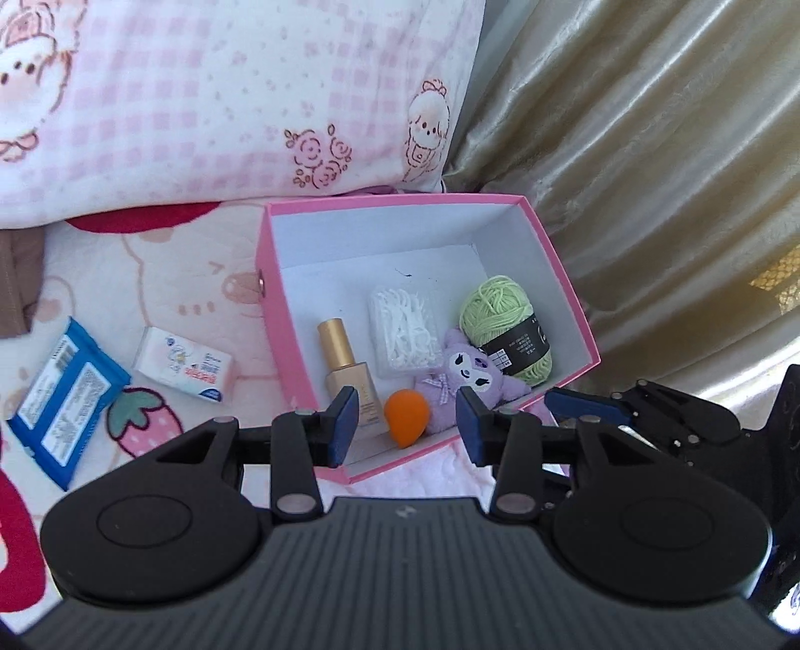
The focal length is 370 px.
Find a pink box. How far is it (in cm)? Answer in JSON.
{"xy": [323, 253], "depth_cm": 36.6}
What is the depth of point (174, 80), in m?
0.229
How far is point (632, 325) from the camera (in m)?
0.558
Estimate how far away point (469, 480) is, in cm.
34.8
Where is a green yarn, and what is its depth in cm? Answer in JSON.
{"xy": [498, 305], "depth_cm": 36.6}
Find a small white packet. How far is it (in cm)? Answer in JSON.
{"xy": [201, 371], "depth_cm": 27.1}
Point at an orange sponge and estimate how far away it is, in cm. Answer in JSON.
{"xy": [406, 411], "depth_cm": 31.4}
